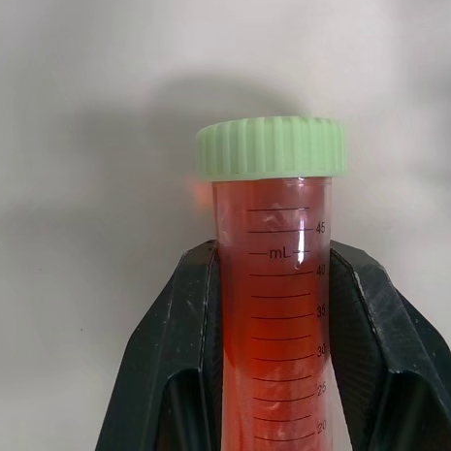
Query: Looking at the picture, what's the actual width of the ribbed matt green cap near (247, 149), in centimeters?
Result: 1.2 centimeters.
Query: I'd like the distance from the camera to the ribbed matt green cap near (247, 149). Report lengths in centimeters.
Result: 7.7 centimeters.
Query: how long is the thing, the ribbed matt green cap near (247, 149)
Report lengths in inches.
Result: 1.2 inches.
